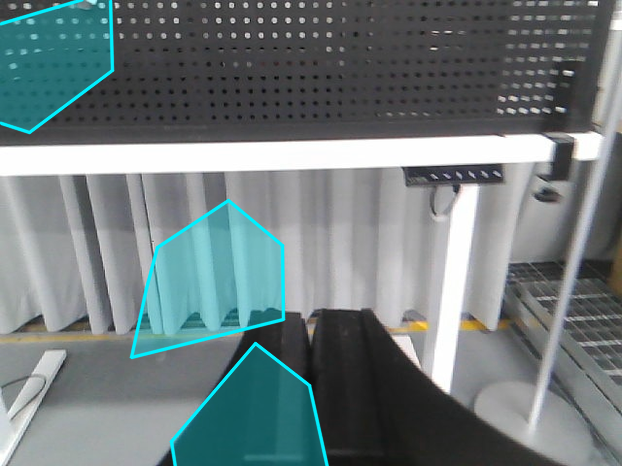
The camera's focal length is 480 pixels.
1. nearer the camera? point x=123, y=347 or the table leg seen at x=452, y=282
the table leg seen at x=452, y=282
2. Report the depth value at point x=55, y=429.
approx. 126.1 centimeters
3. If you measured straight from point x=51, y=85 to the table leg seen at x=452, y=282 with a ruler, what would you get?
approx. 81.1 centimeters
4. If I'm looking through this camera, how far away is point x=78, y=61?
approx. 56.9 centimeters
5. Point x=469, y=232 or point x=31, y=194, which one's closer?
point x=469, y=232
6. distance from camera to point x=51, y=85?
approx. 57.7 centimeters
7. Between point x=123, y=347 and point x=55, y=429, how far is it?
approx. 32.2 centimeters
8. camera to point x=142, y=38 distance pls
approx. 56.4 centimeters
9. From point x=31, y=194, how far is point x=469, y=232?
approx. 118.6 centimeters
